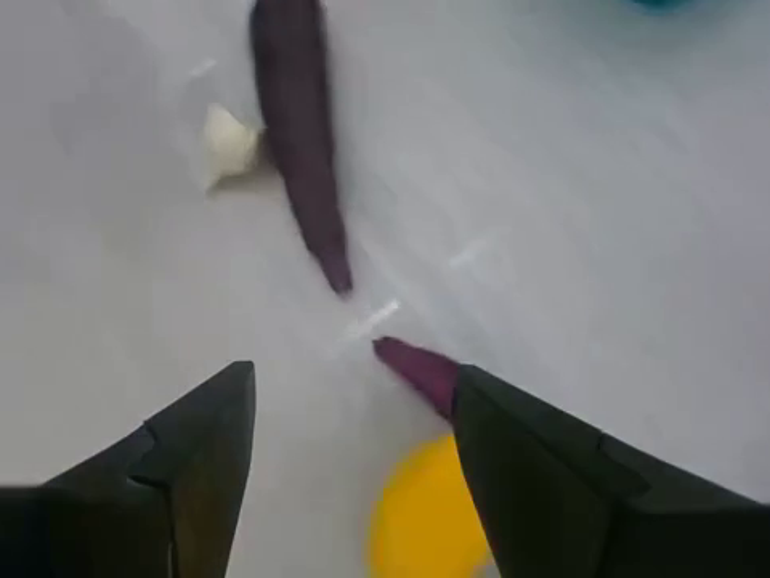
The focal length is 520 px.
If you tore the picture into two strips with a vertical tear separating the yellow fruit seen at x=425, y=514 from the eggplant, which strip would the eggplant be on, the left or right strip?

Left

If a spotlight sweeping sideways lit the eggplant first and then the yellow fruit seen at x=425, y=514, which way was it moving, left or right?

Right

